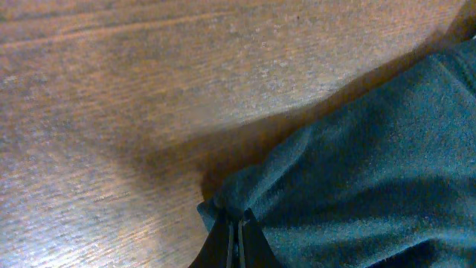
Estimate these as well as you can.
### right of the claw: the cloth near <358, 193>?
yes

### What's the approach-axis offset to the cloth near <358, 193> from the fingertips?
About 2.6 centimeters, forward only.

